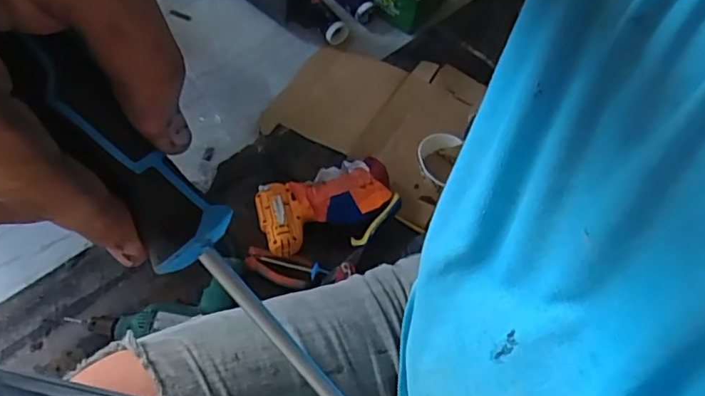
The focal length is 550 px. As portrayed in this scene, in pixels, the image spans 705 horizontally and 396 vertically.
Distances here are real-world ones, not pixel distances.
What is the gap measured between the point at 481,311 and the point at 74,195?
0.263 meters

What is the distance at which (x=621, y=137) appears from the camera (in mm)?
231

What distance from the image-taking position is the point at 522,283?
31.8 cm

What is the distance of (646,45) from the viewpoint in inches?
8.47

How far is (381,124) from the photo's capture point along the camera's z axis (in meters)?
1.040

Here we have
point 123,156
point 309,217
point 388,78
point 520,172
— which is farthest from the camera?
point 388,78

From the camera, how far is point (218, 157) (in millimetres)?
965

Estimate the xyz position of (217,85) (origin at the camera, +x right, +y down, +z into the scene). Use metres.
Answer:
(-0.268, -0.223, 1.075)

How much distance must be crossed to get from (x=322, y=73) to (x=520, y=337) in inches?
34.03

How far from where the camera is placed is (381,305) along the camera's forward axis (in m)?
0.469

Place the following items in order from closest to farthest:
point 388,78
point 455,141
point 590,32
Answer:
point 590,32, point 455,141, point 388,78

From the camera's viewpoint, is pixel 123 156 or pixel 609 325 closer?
pixel 123 156

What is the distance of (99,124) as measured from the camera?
154 millimetres

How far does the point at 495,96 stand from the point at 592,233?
9.5cm

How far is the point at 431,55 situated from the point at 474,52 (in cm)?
8.2

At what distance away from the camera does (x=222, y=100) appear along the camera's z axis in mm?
1053

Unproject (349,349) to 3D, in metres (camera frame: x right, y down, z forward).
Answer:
(-0.003, 0.121, 0.437)

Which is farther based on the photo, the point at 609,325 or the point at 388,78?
the point at 388,78

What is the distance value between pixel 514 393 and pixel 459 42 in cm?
90.5

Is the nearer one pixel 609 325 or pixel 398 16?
pixel 609 325

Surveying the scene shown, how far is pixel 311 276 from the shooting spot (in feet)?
2.801

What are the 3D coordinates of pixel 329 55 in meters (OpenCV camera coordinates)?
(-0.047, -0.288, 1.106)

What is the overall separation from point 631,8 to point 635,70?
0.023m
